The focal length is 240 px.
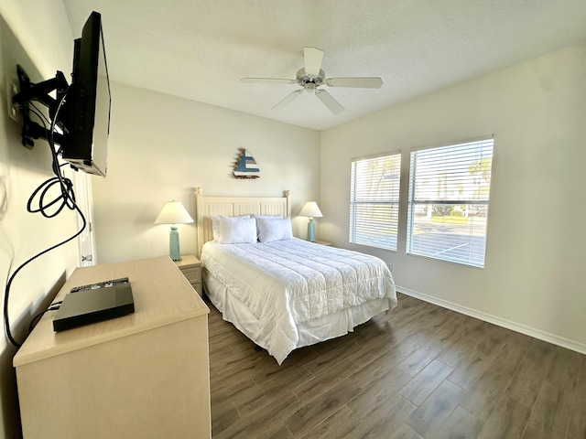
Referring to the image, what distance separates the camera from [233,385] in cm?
172

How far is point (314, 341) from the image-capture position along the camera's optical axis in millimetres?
2021

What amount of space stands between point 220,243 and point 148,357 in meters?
2.43

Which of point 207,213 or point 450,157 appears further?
point 207,213

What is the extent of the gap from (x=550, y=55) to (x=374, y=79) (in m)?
1.75

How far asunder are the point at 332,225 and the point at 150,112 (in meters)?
3.32

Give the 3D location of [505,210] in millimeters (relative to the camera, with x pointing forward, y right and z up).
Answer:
(2500, 2257, 92)

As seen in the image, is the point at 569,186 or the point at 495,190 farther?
the point at 495,190

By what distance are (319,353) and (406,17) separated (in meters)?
2.80

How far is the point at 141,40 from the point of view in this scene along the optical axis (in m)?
2.05

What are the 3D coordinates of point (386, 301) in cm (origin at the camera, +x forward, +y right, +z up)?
(257, 102, -89)

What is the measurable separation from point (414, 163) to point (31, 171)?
3585 millimetres

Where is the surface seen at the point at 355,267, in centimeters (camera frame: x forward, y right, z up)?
(227, 60, -46)

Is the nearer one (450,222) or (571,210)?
(571,210)

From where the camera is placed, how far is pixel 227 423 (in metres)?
1.43

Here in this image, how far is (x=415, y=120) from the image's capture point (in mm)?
3178

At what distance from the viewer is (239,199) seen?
145 inches

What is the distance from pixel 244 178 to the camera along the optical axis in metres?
3.78

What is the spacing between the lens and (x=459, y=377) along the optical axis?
71.1 inches

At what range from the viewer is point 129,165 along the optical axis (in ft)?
9.43

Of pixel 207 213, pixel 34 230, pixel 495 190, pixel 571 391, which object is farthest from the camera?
pixel 207 213

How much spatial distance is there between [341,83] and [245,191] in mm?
2211

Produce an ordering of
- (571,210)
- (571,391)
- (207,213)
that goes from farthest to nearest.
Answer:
(207,213)
(571,210)
(571,391)
